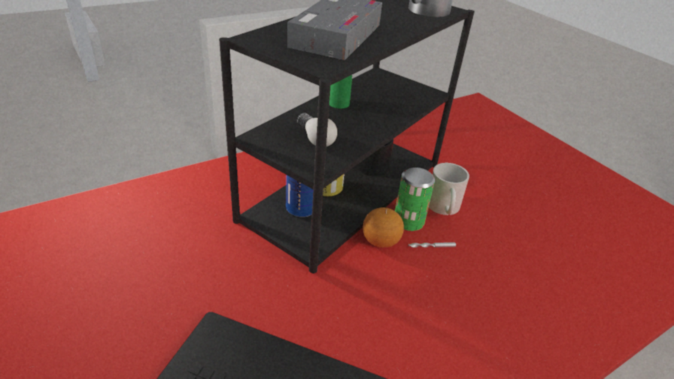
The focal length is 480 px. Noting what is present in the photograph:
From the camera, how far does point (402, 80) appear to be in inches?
44.66

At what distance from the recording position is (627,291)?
0.924m

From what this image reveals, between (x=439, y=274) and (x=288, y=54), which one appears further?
(x=439, y=274)

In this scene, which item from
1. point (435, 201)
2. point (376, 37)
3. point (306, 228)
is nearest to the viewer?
point (376, 37)

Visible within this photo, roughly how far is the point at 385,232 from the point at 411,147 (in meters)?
0.418

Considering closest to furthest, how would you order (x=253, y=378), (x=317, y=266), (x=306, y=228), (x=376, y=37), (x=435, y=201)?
(x=253, y=378) < (x=376, y=37) < (x=317, y=266) < (x=306, y=228) < (x=435, y=201)

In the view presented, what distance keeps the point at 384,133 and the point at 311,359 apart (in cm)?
43.7

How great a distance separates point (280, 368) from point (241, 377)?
5.8 centimetres

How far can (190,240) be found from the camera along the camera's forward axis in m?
0.945

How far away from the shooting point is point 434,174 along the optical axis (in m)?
1.039

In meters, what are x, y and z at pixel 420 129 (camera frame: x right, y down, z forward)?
(0.236, -0.168, 1.358)

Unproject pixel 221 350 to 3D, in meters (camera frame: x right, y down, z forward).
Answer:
(-0.178, 0.247, 0.745)

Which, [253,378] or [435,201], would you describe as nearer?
[253,378]

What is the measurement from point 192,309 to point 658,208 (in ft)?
3.506

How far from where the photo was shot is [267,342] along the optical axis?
2.499 feet

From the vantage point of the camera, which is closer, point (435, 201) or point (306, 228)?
point (306, 228)

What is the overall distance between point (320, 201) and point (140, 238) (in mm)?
391

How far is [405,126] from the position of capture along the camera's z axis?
38.19 inches

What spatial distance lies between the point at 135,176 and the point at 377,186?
1.877 meters

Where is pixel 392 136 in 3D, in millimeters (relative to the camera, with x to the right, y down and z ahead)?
(107, -103, 937)

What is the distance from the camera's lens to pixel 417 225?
1002mm

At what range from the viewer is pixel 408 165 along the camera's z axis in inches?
46.81

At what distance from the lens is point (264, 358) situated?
73.9 centimetres
